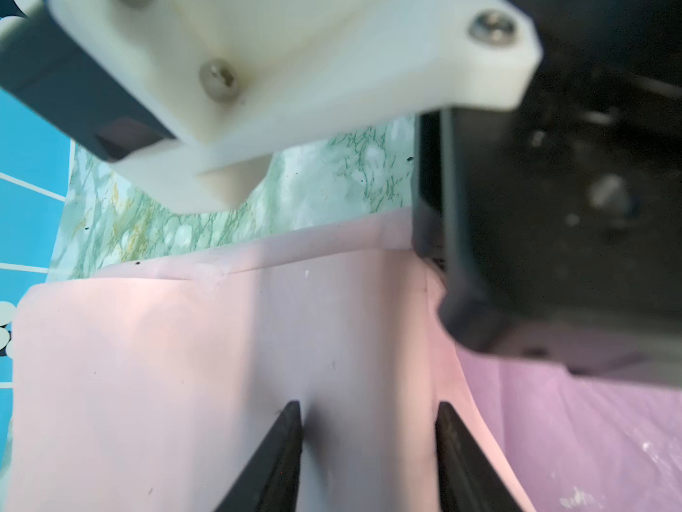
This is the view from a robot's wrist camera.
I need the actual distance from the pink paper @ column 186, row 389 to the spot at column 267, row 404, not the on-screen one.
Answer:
About 3.8 cm.
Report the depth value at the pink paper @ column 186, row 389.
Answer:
About 12.5 cm.
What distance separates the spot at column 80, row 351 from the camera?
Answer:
About 15.2 cm.
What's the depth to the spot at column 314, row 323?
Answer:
About 9.8 cm.
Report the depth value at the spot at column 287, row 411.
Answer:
About 8.8 cm.
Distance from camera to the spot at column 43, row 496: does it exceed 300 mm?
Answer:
No.
